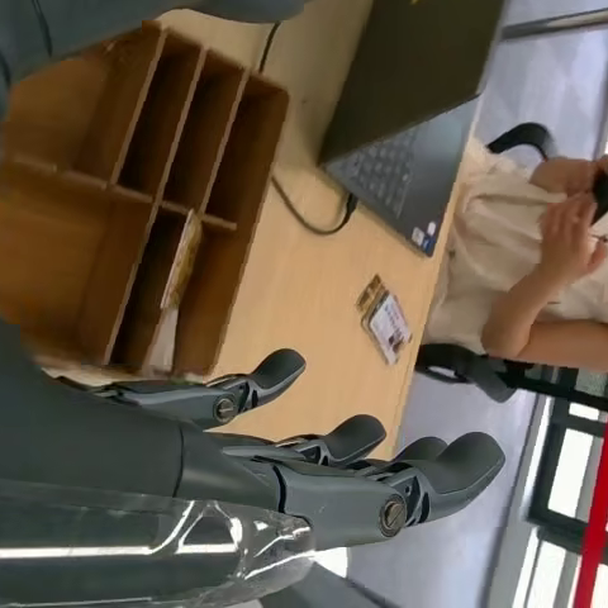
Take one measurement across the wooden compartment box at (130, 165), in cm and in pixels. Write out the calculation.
True size: about 20.0 cm
Endpoints: (75, 363), (168, 32)
Size in pixels = sqrt((168 - 75)^2 + (363 - 32)^2) = 344 px
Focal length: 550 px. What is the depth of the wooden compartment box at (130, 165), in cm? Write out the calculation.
Distance from the camera = focal length * true size / size in pixels = 550 * 20.0 / 344 = 32.0 cm
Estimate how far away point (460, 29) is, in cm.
39.5
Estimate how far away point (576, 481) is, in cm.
353.8
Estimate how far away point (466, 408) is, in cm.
260.7
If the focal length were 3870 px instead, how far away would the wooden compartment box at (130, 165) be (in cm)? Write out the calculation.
Distance from the camera = focal length * true size / size in pixels = 3870 * 20.0 / 344 = 225.0 cm
